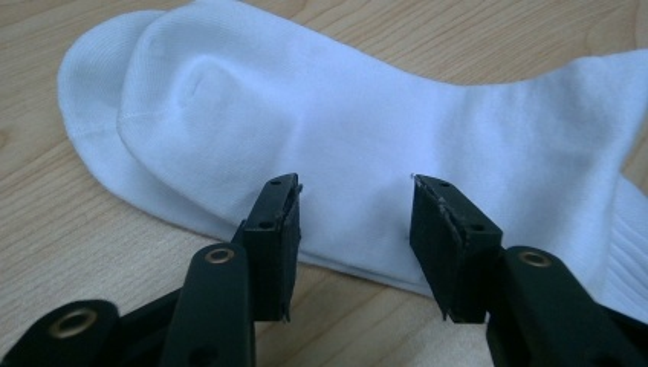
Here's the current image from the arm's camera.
**So how far away from us is the spot at pixel (300,181) in this picture? No need to be exact.**
102 millimeters

**Is the spot at pixel (11,103) more in the foreground than the spot at pixel (347,20)? (yes/no)**
yes

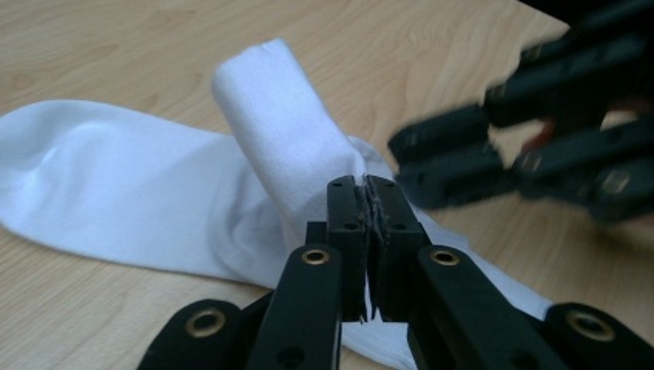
**So how far away from us is the spot at pixel (94,216) in this picture? No need to be exact.**
157 millimeters

**Is the spot at pixel (316,228) more in the foreground than the spot at pixel (394,79)? (yes/no)**
yes

